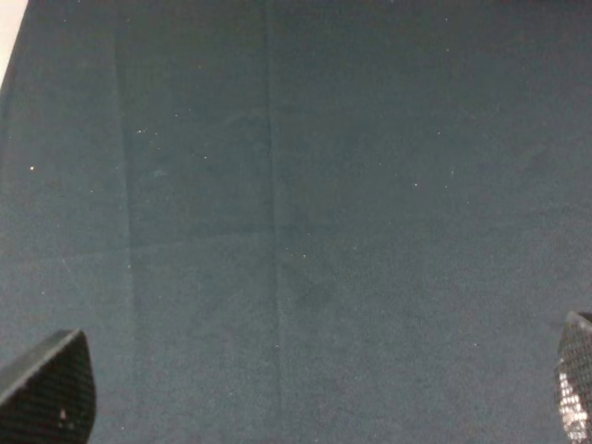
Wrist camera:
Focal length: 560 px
In the real scene, the surface at (573, 72) and the surface at (289, 24) are separated by 22.8 centimeters, point to point.
The camera is separated from the surface at (511, 155) by 40.0 centimeters.
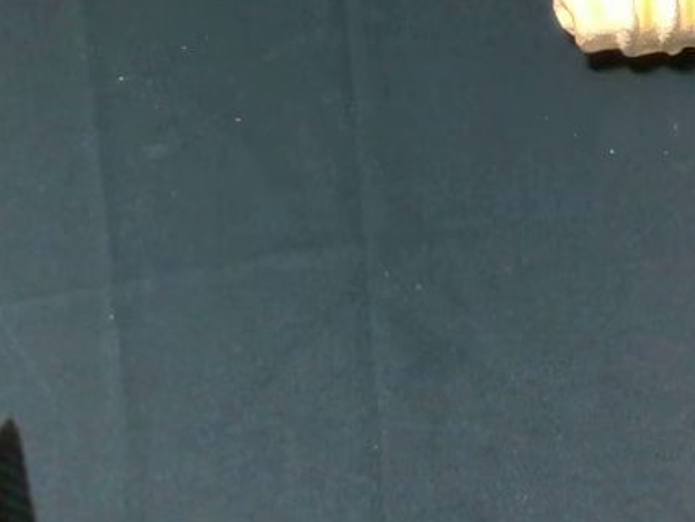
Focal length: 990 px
In the real scene, the surface at (625, 508) and the surface at (130, 45) are separated by 27.4 centimeters, point to point.
The camera is separated from the surface at (658, 10) by 37.2 centimeters.
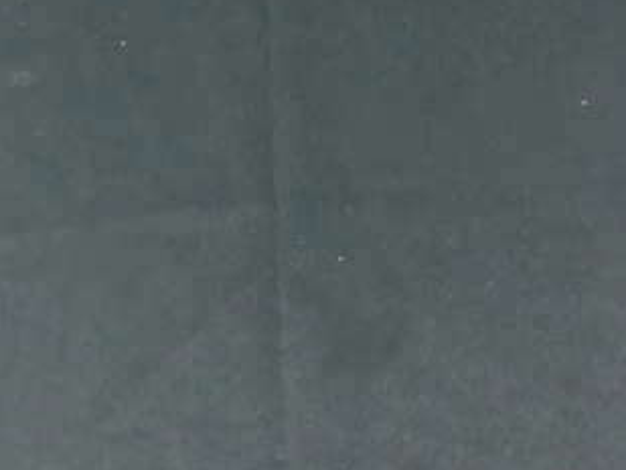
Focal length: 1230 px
In the real scene, the surface at (548, 387) and the surface at (313, 440) are separated by 6.6 centimeters, point to point.
The camera is separated from the surface at (313, 440) by 33.7 centimeters.
